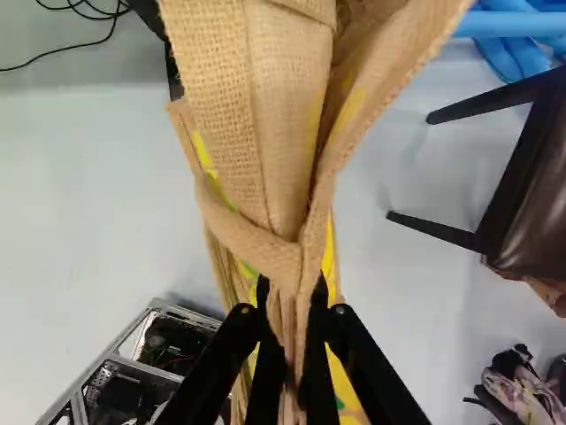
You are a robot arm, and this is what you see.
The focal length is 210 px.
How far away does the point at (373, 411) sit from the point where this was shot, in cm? About 9.1 cm.
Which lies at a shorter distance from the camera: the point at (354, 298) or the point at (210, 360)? The point at (210, 360).
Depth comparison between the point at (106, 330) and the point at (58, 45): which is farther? The point at (106, 330).
